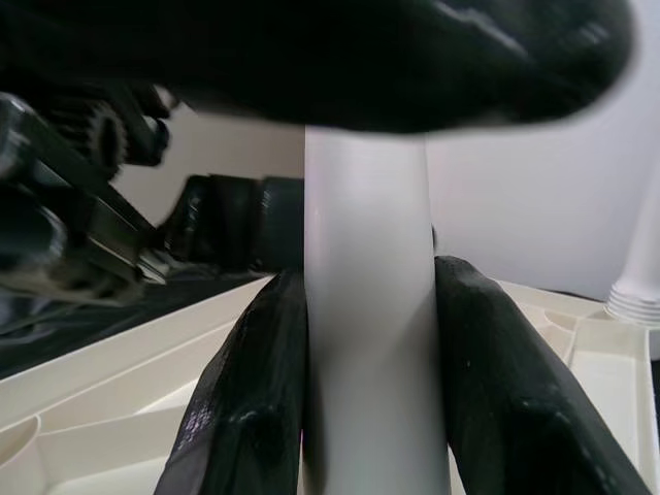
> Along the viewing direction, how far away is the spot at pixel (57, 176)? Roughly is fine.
8cm
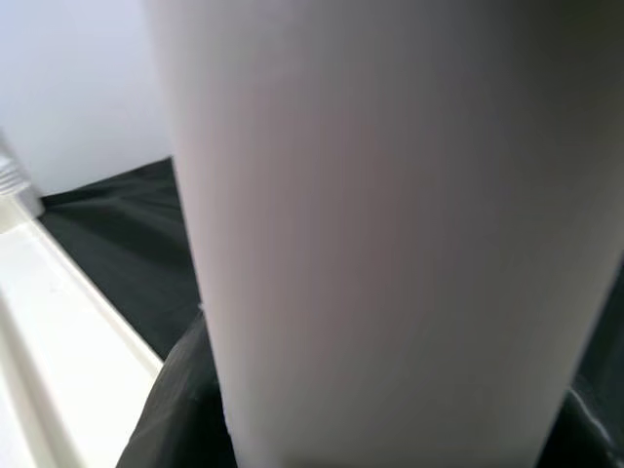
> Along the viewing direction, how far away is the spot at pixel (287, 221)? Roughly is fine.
4cm
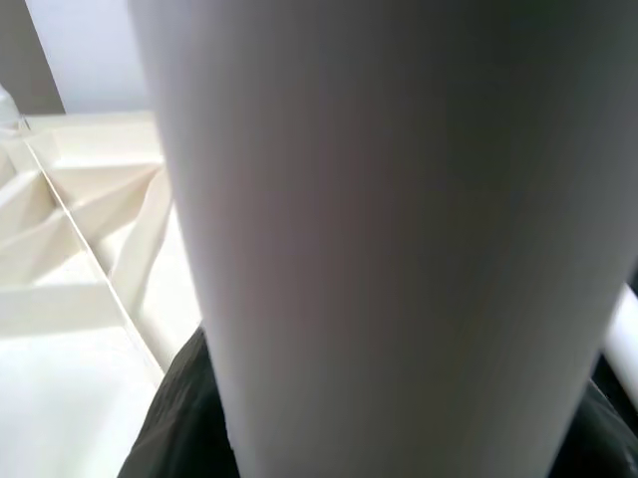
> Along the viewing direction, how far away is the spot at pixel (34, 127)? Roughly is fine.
30cm
